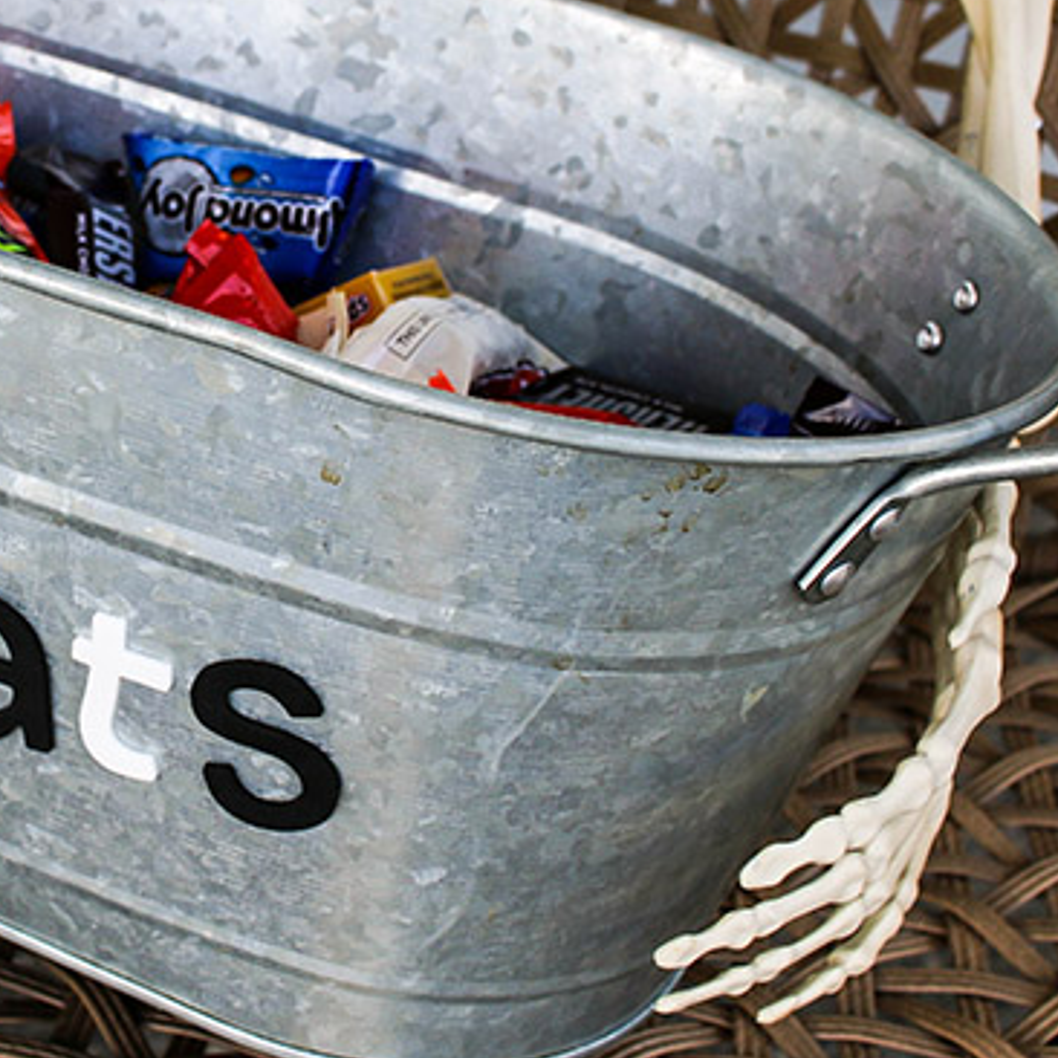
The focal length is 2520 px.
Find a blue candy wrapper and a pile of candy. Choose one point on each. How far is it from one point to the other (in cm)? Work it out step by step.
Blue candy wrapper: at (247, 203), depth ≈ 63.8 cm
Pile of candy: at (1, 198), depth ≈ 63.4 cm
Offset in the image plane ≈ 6.2 cm
Depth offset = 63.8 - 63.4 = 0.4 cm
Distance = sqrt(offset in the image plane^2 + depth offset^2) = sqrt(6.2^2 + 0.4^2) = 6.2 cm
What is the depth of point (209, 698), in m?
0.507
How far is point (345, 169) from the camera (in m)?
0.637
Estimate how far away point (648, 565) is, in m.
0.475
